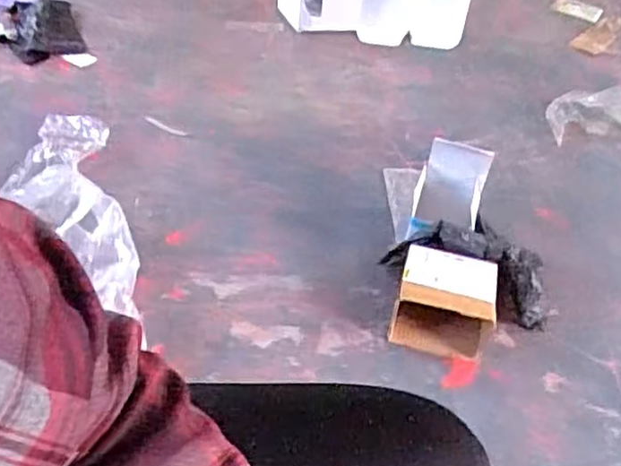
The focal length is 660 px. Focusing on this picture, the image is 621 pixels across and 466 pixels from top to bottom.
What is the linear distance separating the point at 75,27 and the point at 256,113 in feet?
2.048

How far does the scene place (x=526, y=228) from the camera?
3.761 ft

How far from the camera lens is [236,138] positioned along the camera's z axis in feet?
4.190

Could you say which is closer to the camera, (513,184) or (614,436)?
(614,436)

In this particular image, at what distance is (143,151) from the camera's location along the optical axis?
1.284 meters

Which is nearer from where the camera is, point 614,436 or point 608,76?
point 614,436

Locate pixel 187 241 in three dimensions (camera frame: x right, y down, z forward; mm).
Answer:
(-202, 14, 1101)

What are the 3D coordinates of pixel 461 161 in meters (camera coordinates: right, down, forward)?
(0.235, -0.111, 1.023)

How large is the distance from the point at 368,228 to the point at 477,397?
36.1cm

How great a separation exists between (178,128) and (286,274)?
42.3 centimetres

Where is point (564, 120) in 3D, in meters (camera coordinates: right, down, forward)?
(0.524, -0.232, 1.337)

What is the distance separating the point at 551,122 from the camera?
1327mm

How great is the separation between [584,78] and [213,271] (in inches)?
37.76

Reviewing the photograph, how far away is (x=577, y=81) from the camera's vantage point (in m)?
1.434

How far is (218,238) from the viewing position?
3.631 feet

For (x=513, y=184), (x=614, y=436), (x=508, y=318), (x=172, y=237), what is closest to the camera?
(x=614, y=436)

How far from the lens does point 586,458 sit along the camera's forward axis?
2.790 feet

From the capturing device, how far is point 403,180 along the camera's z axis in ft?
3.896

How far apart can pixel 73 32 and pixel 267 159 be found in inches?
29.55

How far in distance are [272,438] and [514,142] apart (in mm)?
1056

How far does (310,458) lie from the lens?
393 millimetres

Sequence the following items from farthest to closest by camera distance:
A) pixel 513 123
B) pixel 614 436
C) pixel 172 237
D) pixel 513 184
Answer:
pixel 513 123 → pixel 513 184 → pixel 172 237 → pixel 614 436

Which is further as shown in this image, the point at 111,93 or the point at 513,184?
the point at 111,93
